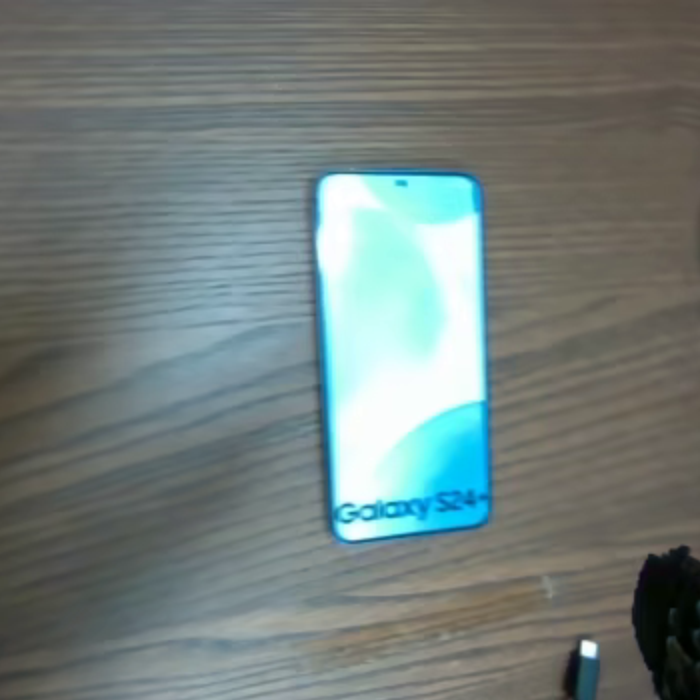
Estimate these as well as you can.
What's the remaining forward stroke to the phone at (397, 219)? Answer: 8.1 inches
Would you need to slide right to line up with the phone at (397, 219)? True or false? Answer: true
